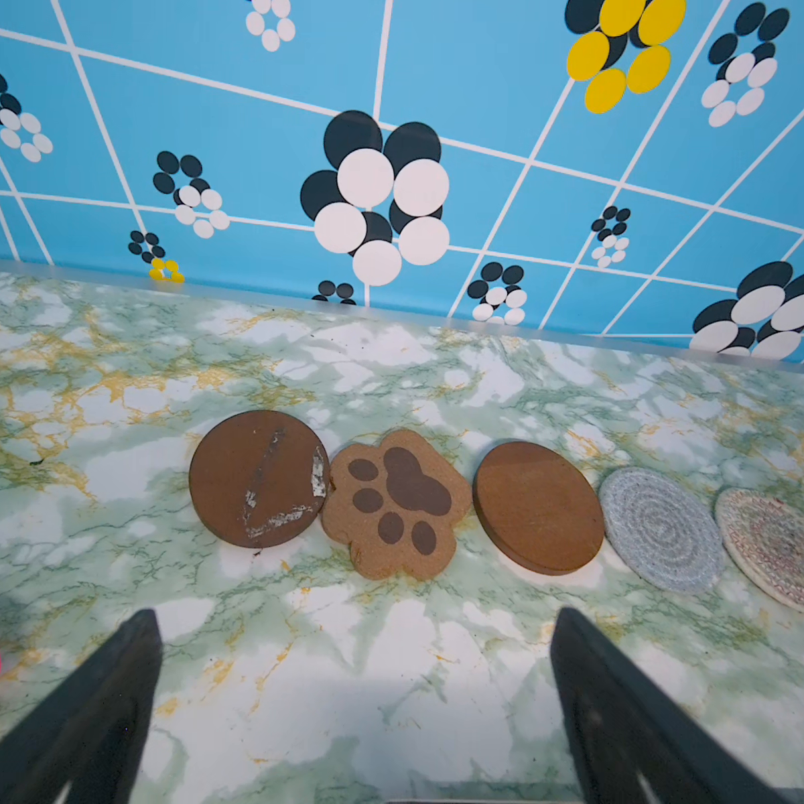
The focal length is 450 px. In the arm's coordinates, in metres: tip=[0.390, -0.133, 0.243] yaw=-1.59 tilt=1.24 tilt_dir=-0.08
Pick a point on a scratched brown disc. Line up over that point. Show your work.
Scratched brown disc: at (260, 464)
Going straight down, the gripper lands at: (278, 763)
Error right in the picture ≈ -0.033 m
Error up in the picture ≈ 0.179 m
Picture right, in the arm's axes = (cos(yaw), sin(yaw)) = (cos(-1.59), sin(-1.59)) = (-0.019, -1.000)
Picture up, in the arm's axes = (-sin(yaw), cos(yaw)) = (1.000, -0.019)
Move = error right × picture right + error up × picture up = -0.033 × (-0.019, -1.000) + 0.179 × (1.000, -0.019) = (0.180, 0.030) m
New position = tip + move = (0.390, -0.133) + (0.180, 0.030) = (0.570, -0.103) m
Distance to move = √(0.180² + 0.030²) = 0.182 m
Lined up to begin with (within 0.02 m)? 0.182 ≥ 0.02, so no
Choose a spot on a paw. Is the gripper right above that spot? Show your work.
Paw: at (399, 500)
Going straight down, the gripper lands at: (278, 763)
Error right in the picture ≈ 0.083 m
Error up in the picture ≈ 0.160 m
Picture right, in the arm's axes = (cos(yaw), sin(yaw)) = (cos(-1.59), sin(-1.59)) = (-0.019, -1.000)
Picture up, in the arm's axes = (-sin(yaw), cos(yaw)) = (1.000, -0.019)
Move = error right × picture right + error up × picture up = 0.083 × (-0.019, -1.000) + 0.160 × (1.000, -0.019) = (0.158, -0.086) m
New position = tip + move = (0.390, -0.133) + (0.158, -0.086) = (0.548, -0.219) m
Distance to move = √(0.158² + (-0.086)²) = 0.180 m
Lined up (within 0.02 m)? 0.180 ≥ 0.02, so no
